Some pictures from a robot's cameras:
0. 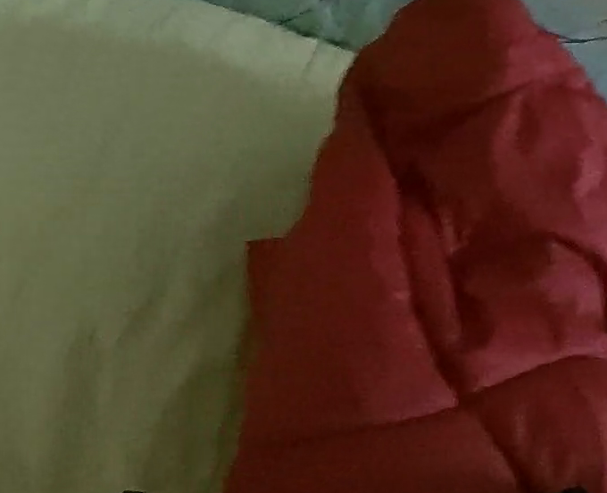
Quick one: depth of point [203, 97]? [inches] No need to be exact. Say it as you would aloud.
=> Eleven inches
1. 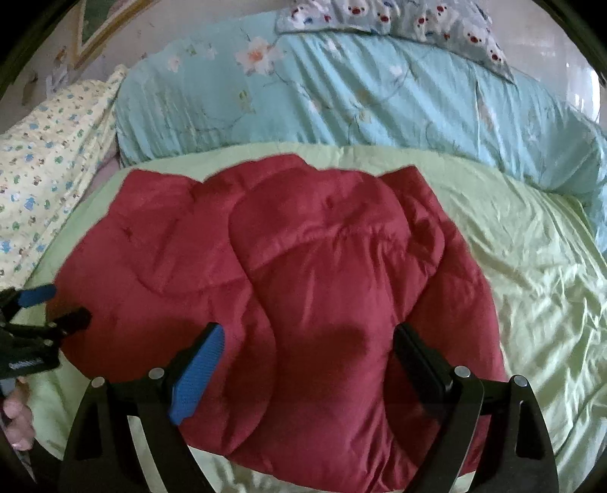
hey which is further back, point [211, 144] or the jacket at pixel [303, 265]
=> Point [211, 144]
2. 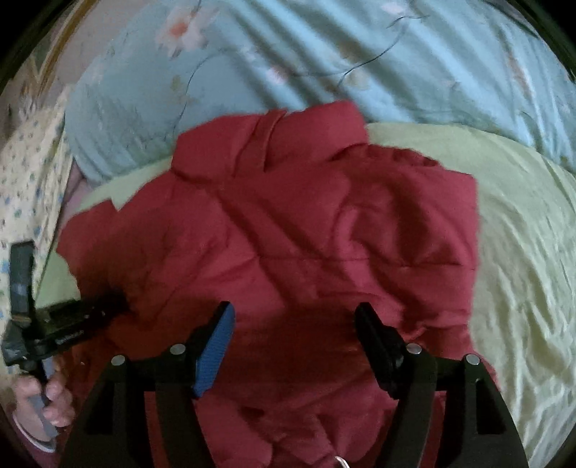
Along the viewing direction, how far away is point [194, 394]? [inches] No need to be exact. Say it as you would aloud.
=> Two inches
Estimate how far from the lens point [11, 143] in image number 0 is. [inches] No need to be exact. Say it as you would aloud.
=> Nine inches
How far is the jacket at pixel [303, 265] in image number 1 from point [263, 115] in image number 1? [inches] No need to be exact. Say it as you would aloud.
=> Seventeen inches
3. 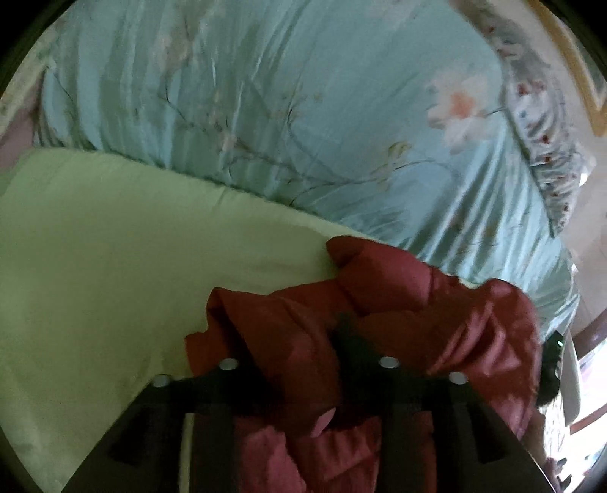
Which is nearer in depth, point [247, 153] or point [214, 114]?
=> Point [214, 114]
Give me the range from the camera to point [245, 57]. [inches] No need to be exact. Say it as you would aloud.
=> Five inches
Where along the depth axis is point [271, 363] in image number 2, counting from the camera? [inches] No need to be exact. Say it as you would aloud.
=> Four inches
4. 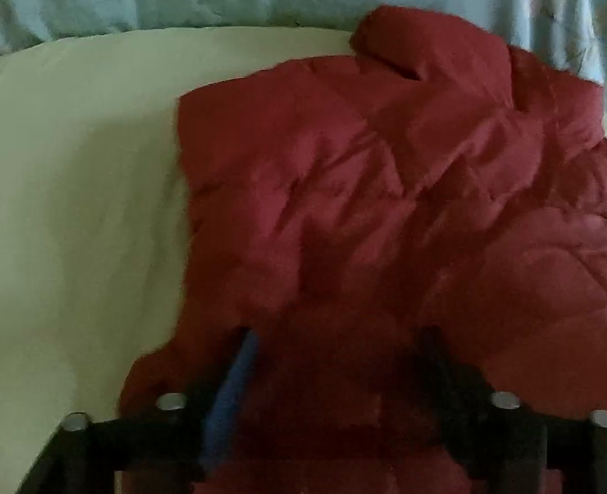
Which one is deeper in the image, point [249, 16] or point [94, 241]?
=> Point [249, 16]
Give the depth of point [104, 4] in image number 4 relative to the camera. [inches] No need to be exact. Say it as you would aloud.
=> Ten inches
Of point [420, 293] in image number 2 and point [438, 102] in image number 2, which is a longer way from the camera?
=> Point [438, 102] in image number 2
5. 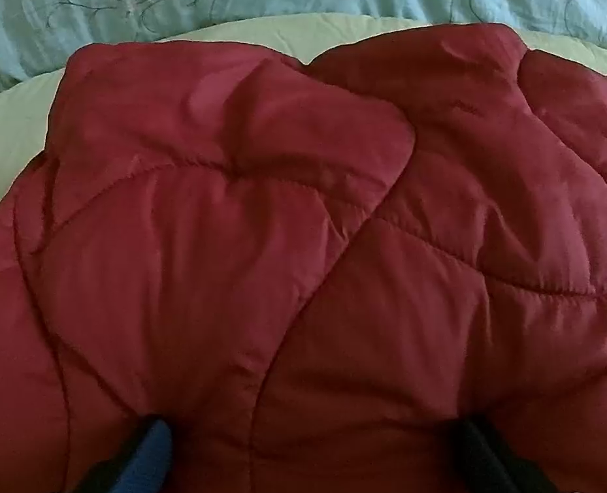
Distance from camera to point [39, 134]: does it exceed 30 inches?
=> Nope
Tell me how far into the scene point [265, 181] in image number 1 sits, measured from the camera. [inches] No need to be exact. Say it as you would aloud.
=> Nine inches
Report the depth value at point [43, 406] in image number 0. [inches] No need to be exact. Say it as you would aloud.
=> Seven inches
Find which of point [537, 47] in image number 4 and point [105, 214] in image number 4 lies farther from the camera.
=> Point [537, 47] in image number 4
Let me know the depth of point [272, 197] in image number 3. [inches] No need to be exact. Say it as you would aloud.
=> Ten inches
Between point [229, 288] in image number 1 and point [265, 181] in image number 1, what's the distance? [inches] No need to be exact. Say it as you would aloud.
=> Five inches
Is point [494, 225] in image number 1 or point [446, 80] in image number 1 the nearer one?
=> Point [494, 225] in image number 1
